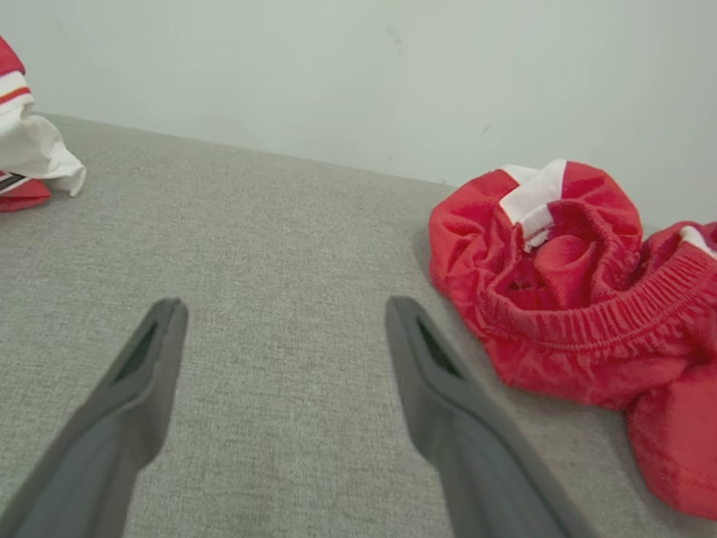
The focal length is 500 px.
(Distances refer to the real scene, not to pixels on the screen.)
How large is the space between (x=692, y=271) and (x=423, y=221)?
0.17 meters

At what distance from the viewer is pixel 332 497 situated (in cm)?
18.0

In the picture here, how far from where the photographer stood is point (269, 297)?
0.803ft

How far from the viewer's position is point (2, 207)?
240 mm

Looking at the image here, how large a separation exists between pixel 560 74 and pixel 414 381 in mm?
710

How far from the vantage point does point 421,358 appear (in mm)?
88

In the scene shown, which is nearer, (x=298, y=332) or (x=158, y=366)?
(x=158, y=366)

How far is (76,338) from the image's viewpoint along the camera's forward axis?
0.19 meters

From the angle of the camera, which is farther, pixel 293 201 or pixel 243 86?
pixel 243 86

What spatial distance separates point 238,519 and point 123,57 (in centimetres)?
61.2

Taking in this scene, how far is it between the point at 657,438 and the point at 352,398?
0.399ft

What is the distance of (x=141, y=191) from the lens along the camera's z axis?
29.9 centimetres

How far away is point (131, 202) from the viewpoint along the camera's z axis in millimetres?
283

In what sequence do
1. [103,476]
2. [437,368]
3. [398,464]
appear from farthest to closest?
1. [398,464]
2. [437,368]
3. [103,476]

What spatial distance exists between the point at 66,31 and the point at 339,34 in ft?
1.13

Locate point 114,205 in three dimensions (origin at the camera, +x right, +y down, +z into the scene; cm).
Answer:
(-14.3, -3.7, 27.6)

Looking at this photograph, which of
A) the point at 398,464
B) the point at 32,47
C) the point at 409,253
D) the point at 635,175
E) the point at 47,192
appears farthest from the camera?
the point at 635,175

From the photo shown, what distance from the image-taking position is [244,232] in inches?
11.32

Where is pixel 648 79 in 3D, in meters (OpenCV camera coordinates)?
(0.380, -0.252, 0.711)

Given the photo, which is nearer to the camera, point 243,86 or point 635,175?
point 243,86

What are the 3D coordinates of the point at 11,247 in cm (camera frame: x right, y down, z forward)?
(-17.1, -1.0, 22.3)

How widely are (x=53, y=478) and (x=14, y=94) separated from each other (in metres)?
0.21

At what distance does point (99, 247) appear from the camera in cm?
23.9
